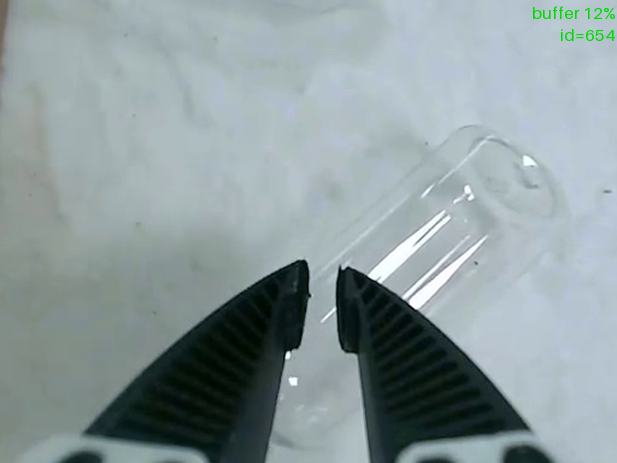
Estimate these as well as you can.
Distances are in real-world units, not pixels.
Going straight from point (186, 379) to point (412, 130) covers 0.117 m.
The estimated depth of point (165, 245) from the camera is 0.172 m.
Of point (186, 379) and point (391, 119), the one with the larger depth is point (391, 119).
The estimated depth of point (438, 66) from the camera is 0.185 m.
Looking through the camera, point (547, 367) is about 0.170 m away.
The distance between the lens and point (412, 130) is 0.181 m.
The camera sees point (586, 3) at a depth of 0.191 m.
